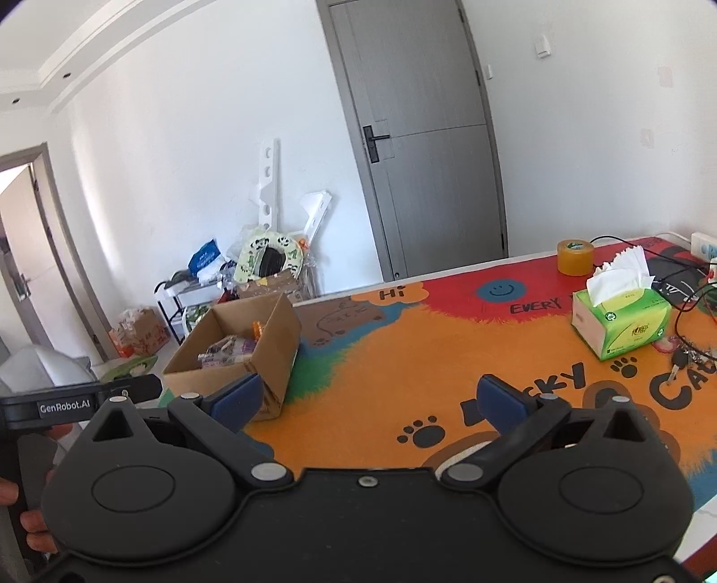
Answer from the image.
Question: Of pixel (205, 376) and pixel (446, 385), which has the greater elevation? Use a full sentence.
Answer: Of pixel (205, 376) and pixel (446, 385), pixel (205, 376) is higher.

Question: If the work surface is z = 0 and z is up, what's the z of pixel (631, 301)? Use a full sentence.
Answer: Pixel (631, 301) is 0.066 m above the work surface.

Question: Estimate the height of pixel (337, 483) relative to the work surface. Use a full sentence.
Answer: Relative to the work surface, the height of pixel (337, 483) is 0.244 m.

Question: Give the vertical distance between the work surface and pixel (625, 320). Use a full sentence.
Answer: Pixel (625, 320) is 0.058 m above the work surface.

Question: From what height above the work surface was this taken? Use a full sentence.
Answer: The lens's height over the work surface is 0.296 m.

